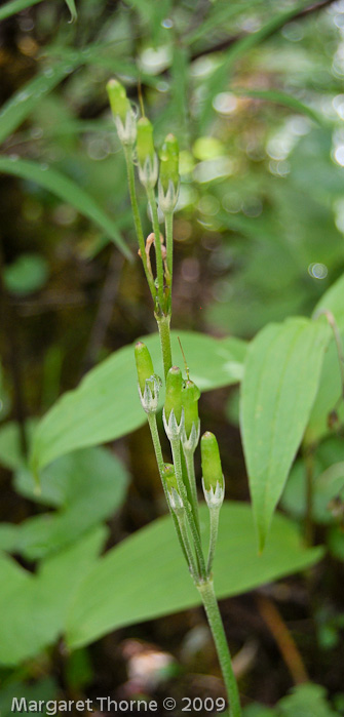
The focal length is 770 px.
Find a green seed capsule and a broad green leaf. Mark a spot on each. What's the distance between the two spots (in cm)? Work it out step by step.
Green seed capsule: at (211, 462), depth ≈ 11.1 cm
Broad green leaf: at (167, 576), depth ≈ 17.4 cm
Gap in the image plane ≈ 3.5 cm
Depth gap = 17.4 - 11.1 = 6.3 cm
Total distance = √(gap in the image plane² + depth gap²) = √(3.5² + 6.3²) = 7.2 cm
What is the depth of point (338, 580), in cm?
21.8
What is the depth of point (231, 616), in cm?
22.6
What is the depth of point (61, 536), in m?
0.195
